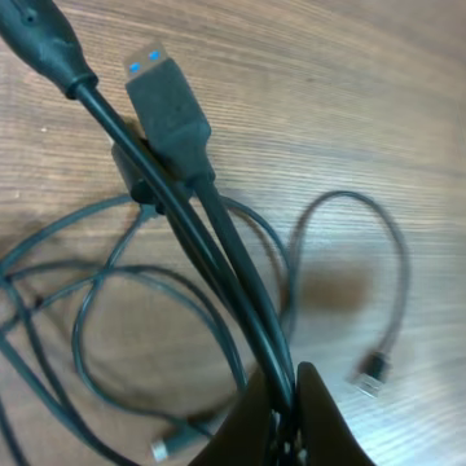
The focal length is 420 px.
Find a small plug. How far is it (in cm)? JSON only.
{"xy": [372, 374], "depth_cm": 33.4}
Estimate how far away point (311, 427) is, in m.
0.06
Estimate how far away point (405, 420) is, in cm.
36.3
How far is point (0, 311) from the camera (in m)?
0.19
